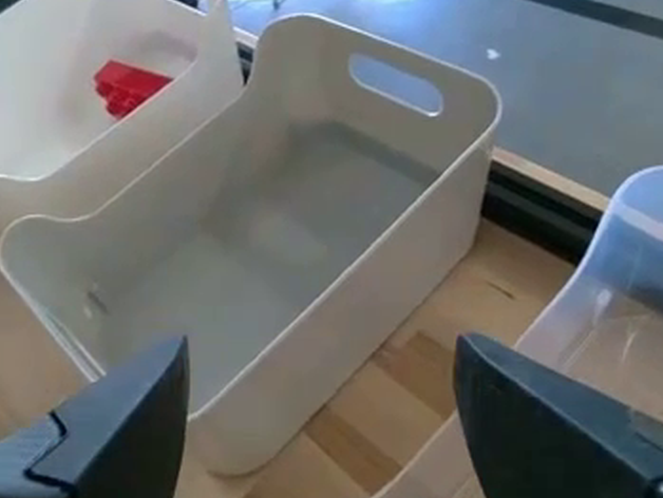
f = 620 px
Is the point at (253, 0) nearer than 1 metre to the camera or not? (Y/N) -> N
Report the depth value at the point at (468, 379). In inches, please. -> 4.0 inches, roughly.
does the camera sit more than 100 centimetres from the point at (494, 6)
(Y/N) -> Y
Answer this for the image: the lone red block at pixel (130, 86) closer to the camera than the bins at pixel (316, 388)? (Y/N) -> N
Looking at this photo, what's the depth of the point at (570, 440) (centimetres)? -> It's about 7.5 centimetres away.
